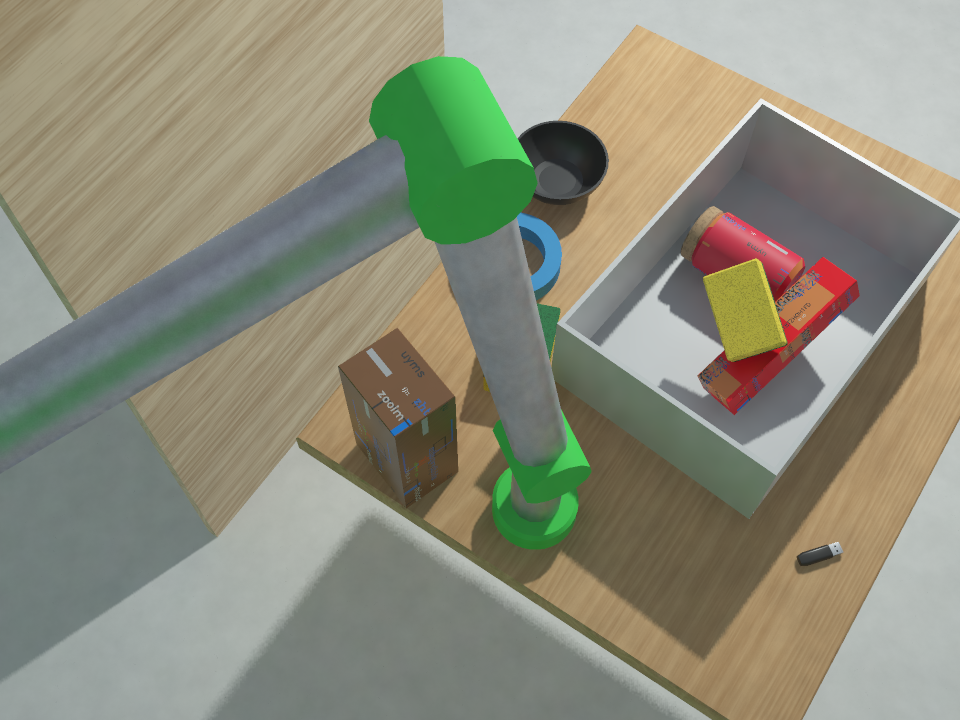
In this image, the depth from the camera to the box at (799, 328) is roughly 1165 mm.
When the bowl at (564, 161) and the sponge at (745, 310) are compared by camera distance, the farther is the bowl.
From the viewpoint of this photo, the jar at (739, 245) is 1226 mm away.
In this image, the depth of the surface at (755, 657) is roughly 1089 mm.
